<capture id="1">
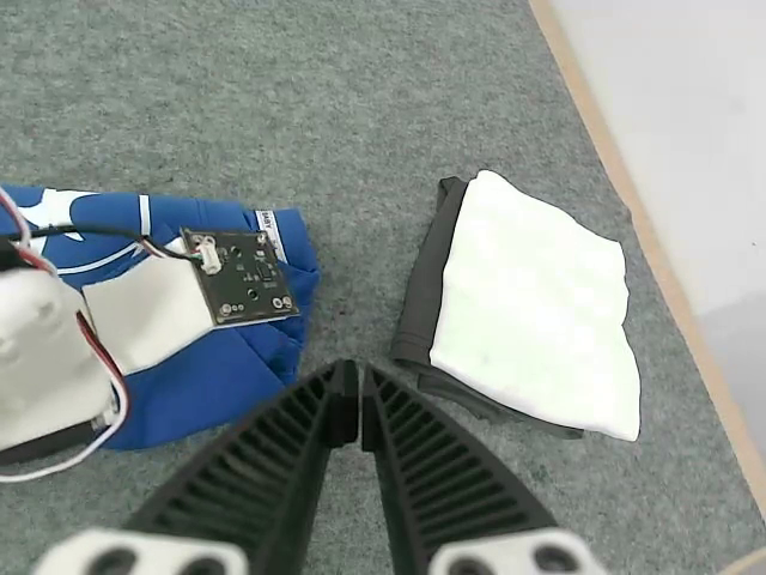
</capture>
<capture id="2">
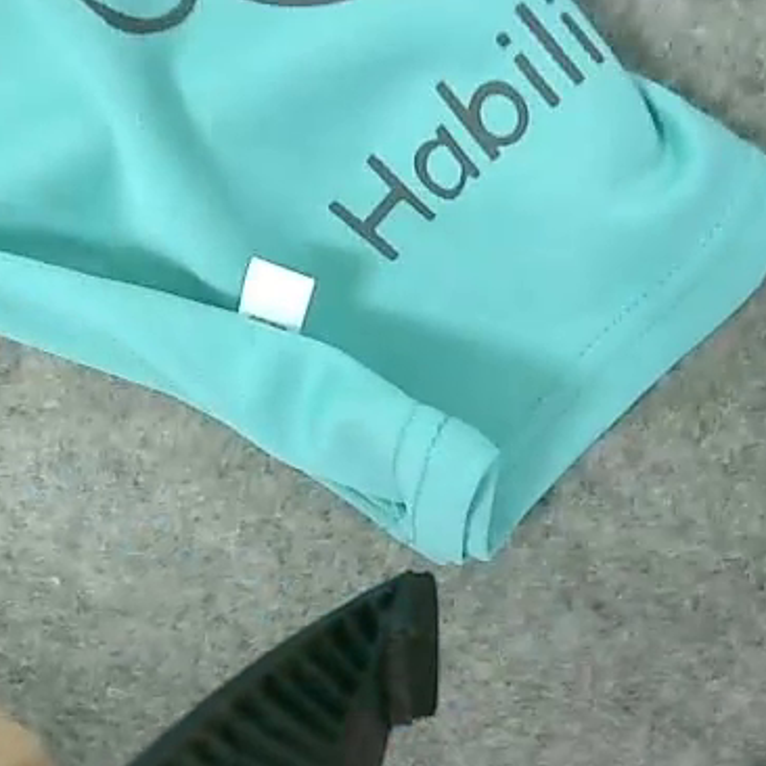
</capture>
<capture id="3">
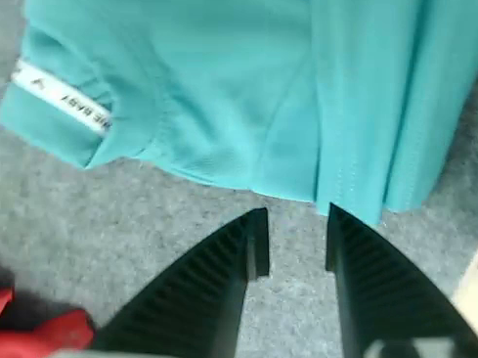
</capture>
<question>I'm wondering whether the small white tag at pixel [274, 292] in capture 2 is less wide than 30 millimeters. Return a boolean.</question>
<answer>True</answer>
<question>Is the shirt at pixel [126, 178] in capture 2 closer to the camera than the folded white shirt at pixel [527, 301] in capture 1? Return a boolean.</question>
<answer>True</answer>
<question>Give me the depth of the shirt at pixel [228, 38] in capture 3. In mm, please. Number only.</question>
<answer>187</answer>
